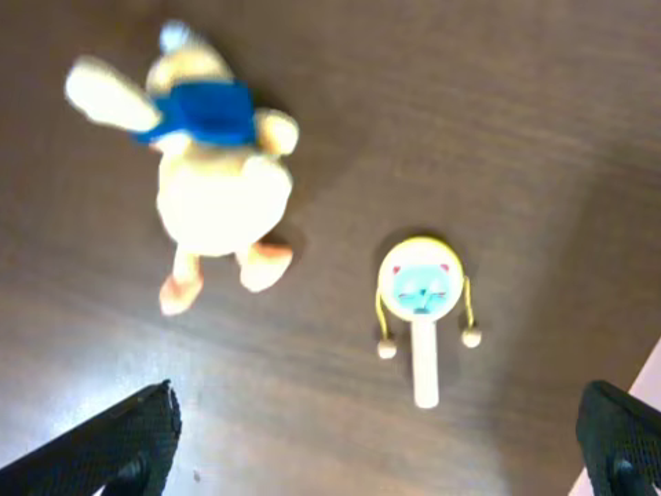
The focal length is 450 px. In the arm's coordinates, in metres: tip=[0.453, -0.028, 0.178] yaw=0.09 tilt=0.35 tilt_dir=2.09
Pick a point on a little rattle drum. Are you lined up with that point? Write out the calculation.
Little rattle drum: pixel (422, 281)
Where the gripper would land: (424, 265)
Offset right in the picture ~ -0.001 m
Offset up in the picture ~ -0.010 m
Picture right, in the arm's axes = (cos(yaw), sin(yaw)) = (cos(0.09), sin(0.09)) = (0.996, 0.090)
Picture up, in the arm's axes = (-sin(yaw), cos(yaw)) = (-0.090, 0.996)
Move = offset right * picture right + offset up * picture up = -0.001 * (0.996, 0.090) + (-0.010) * (-0.090, 0.996) = (0.000, -0.010) m
Target = tip + move = (0.453, -0.028) + (0.000, -0.010) = (0.453, -0.038) m
Length of the move = sqrt(0.000**2 + (-0.010)**2) = 0.010 m
Lined up (within 0.02 m)? 0.010 < 0.02, so yes
